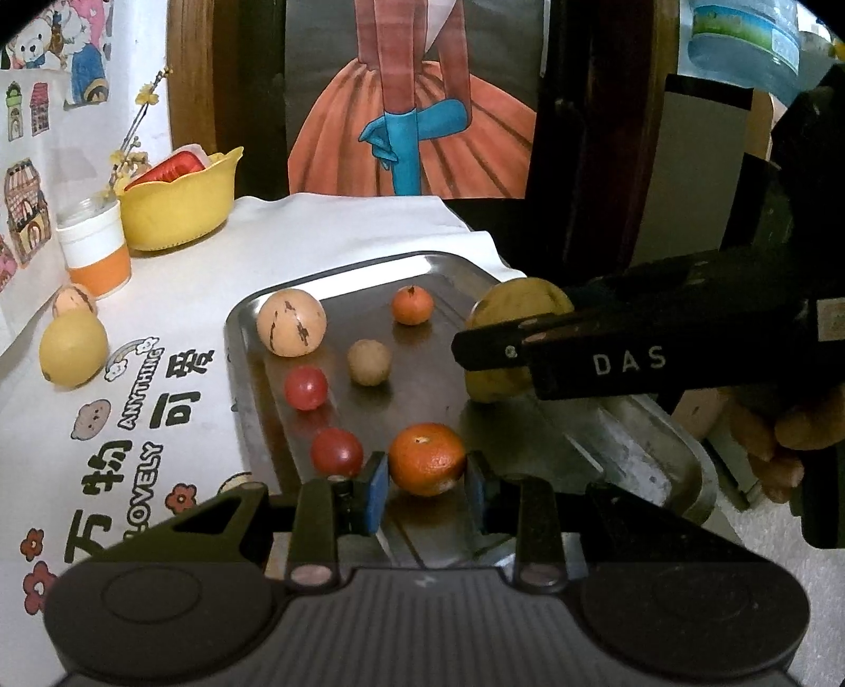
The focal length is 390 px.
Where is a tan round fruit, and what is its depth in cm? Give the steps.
Location: (291, 318)
Edge pixels: (280, 290), (302, 355)
Span in the image = sqrt((302 - 280)**2 + (355 - 290)**2) = 69 px
Actual span ~ 4.3 cm
Depth = focal length * actual span / span in the image = 390 * 4.3 / 69 = 24.3 cm
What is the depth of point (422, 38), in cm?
61.8
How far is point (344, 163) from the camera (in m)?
0.761
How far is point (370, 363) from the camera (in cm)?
21.6
